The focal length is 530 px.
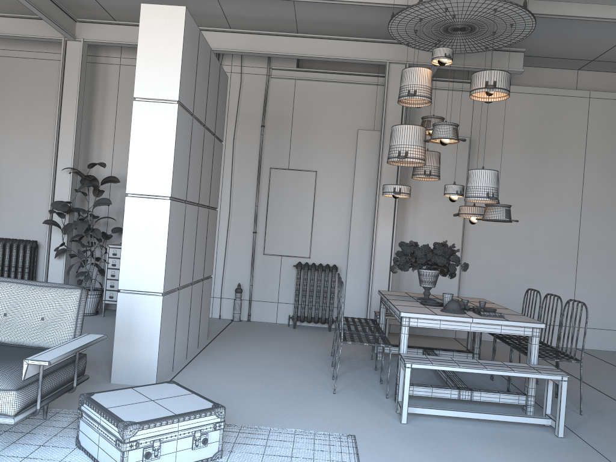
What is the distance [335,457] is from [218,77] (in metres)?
4.27

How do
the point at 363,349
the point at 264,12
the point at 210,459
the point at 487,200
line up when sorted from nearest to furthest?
1. the point at 210,459
2. the point at 487,200
3. the point at 363,349
4. the point at 264,12

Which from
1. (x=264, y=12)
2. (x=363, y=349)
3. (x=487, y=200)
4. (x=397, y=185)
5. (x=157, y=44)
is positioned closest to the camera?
(x=157, y=44)

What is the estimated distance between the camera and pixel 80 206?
8.22 m

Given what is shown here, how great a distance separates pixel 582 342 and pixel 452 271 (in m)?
3.87

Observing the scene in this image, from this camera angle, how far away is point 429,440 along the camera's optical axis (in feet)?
12.5

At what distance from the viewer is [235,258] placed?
26.7 ft

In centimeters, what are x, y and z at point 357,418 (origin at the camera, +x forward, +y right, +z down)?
(412, 38, 145)

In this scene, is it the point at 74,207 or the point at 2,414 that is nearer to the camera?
the point at 2,414

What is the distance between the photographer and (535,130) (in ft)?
26.4

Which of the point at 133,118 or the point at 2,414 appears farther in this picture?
the point at 133,118

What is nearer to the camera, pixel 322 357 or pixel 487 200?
pixel 487 200

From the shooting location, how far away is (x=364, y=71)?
28.1 ft

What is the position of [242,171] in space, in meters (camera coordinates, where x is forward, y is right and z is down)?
(8.15, -1.01, -0.91)

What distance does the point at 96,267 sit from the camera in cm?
749

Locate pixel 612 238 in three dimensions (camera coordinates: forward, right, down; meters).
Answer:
(7.99, 4.56, 0.11)

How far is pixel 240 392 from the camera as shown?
456 cm

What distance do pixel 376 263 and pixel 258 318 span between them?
2.03 m

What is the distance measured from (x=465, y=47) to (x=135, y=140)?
12.7 ft

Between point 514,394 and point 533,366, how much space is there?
0.43 meters

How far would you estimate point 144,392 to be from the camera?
338cm

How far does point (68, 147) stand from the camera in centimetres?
758

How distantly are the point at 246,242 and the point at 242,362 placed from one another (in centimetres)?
284
